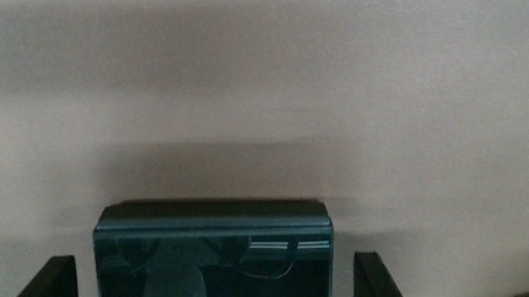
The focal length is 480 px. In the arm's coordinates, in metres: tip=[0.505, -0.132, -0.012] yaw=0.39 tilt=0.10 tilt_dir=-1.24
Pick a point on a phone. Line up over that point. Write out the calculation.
Phone: pixel (211, 290)
Spot straight below the gripper: (216, 263)
Offset right in the image ≈ 0.000 m
Offset up in the image ≈ 0.005 m (measured in the arm's xy plane; from this camera angle, the point appears below the landing spot)
Image right, in the arm's axes = (cos(yaw), sin(yaw)) = (cos(0.39), sin(0.39)) = (0.925, 0.380)
Image up, in the arm's axes = (-sin(yaw), cos(yaw)) = (-0.380, 0.925)
Move = offset right × image right + offset up × image up = 0.000 × (0.925, 0.380) + 0.005 × (-0.380, 0.925) = (-0.002, 0.005) m
New position = tip + move = (0.505, -0.132) + (-0.002, 0.005) = (0.503, -0.127) m
Distance to move = √((-0.002)² + 0.005²) = 0.005 m
Lined up to begin with (within 0.02 m)? 0.005 < 0.02, so yes
